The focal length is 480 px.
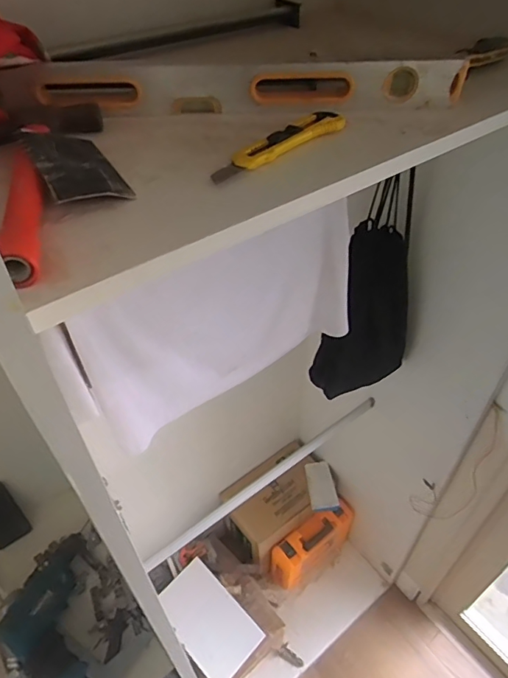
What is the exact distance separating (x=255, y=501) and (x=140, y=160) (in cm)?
144.0

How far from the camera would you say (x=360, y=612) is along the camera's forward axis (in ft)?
5.864

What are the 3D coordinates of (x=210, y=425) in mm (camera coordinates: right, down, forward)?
(-162, 320, 1789)

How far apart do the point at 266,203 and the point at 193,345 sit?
35.6cm

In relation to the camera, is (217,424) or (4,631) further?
(217,424)

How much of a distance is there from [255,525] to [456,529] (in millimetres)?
668

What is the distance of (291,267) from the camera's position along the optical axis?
2.563 feet

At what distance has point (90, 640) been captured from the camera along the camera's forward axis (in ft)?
3.130

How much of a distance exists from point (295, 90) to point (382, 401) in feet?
3.244

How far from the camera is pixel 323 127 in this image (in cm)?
48.3

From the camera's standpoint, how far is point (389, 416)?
4.513ft

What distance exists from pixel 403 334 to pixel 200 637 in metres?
1.166

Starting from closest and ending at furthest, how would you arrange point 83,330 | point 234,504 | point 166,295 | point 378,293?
point 83,330 → point 166,295 → point 378,293 → point 234,504

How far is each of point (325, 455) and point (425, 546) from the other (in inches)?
17.78

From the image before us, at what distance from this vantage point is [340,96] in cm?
52.3

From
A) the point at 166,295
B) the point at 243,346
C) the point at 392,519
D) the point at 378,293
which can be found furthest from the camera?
the point at 392,519

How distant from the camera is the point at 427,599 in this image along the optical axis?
69.73 inches

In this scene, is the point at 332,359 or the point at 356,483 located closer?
the point at 332,359

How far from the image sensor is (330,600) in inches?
71.65

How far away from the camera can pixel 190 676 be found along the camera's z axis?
1145 millimetres

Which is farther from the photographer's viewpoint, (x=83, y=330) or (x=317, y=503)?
(x=317, y=503)

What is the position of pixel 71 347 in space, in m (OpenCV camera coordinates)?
(-0.222, 0.010, 0.586)

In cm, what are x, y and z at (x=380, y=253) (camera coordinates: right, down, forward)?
(25.0, -17.0, 95.9)
